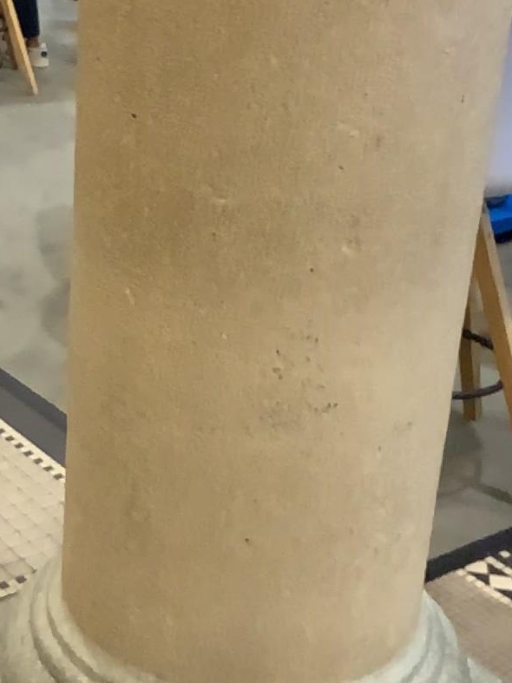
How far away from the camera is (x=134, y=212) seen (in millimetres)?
1677

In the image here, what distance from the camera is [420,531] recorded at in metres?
1.96

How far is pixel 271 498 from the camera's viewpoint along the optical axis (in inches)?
69.7

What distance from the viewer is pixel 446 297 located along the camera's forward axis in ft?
5.82

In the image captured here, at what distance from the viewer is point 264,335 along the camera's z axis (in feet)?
5.50

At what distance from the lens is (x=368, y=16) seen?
1536mm

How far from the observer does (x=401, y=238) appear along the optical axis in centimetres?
168

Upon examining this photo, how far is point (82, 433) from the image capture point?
1.84 meters

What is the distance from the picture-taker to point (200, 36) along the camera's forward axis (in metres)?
1.55
